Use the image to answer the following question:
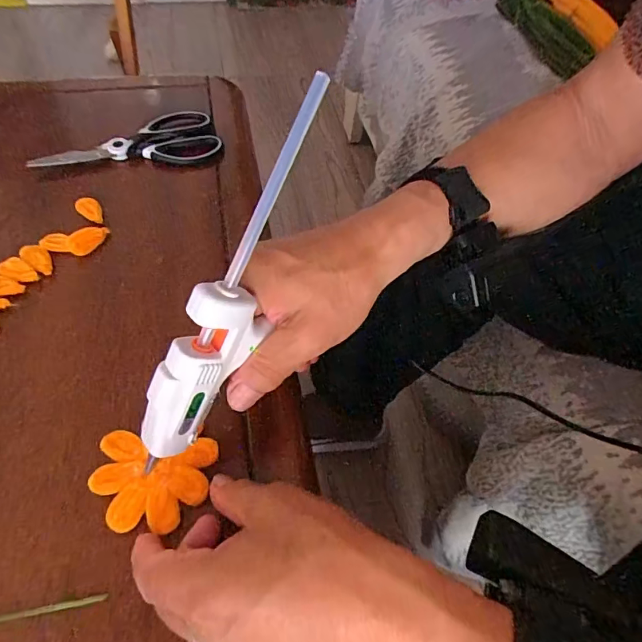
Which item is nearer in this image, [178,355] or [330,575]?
[330,575]

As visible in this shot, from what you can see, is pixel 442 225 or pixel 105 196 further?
pixel 105 196

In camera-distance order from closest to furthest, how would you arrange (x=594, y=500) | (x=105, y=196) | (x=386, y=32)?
1. (x=594, y=500)
2. (x=105, y=196)
3. (x=386, y=32)

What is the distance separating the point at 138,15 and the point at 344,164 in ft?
1.967

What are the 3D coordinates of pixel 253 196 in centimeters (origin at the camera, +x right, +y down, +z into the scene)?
(-8.2, -15.1, 52.5)

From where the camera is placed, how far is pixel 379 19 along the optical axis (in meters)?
0.770

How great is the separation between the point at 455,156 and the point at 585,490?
13.48 inches

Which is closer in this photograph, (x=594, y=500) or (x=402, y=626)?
(x=402, y=626)

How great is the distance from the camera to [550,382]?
0.488m

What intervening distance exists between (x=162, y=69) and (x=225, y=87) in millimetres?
655

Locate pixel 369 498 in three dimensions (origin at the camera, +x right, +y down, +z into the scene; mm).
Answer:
(78, 289, 749)

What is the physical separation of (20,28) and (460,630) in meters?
1.489

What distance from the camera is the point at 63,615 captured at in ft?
0.845

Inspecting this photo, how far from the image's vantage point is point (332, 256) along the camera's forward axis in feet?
0.869

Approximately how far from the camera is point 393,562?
0.212 m

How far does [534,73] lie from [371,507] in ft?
2.317

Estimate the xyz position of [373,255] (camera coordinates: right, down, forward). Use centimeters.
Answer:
(3.2, -4.1, 27.2)

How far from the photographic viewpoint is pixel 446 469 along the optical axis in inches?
29.65

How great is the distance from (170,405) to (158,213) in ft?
1.064

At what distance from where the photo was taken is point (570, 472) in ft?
1.490

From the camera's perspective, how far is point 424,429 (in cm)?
76.4

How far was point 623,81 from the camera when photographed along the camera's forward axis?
0.296 m

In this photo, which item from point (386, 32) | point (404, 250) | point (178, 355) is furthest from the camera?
point (386, 32)
